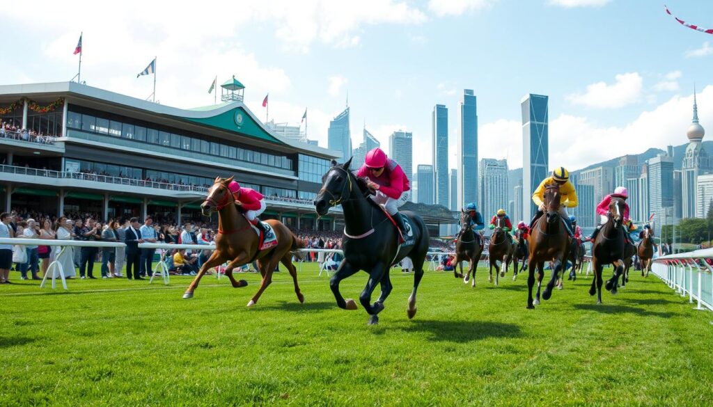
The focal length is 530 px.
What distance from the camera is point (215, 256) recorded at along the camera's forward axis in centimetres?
910

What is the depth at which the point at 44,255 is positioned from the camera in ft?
48.1

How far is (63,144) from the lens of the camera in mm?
42938

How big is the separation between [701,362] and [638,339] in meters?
1.15

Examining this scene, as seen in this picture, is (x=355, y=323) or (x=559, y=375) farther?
(x=355, y=323)

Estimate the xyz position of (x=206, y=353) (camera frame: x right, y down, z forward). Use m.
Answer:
(-1.30, 1.29, 4.61)

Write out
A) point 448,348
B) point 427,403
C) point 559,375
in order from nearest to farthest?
point 427,403
point 559,375
point 448,348

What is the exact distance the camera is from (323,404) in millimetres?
3277

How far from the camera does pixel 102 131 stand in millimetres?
47281

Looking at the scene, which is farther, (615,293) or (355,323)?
(615,293)

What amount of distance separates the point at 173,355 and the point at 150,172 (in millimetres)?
50992

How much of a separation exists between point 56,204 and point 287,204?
22.2 m

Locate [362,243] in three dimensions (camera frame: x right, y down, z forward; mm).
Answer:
(71, 485, 6402)

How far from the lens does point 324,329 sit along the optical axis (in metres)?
5.98

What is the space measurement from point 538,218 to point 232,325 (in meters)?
6.15

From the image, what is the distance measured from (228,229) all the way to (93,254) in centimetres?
823

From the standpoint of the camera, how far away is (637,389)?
3.71m

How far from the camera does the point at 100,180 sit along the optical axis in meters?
44.0

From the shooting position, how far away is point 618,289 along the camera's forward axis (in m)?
13.4

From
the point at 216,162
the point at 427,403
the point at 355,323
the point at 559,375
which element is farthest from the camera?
the point at 216,162

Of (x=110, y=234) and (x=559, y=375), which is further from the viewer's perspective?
(x=110, y=234)

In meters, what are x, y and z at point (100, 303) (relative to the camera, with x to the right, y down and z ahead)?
(-3.93, 1.54, 8.18)

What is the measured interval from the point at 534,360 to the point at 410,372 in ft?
3.90
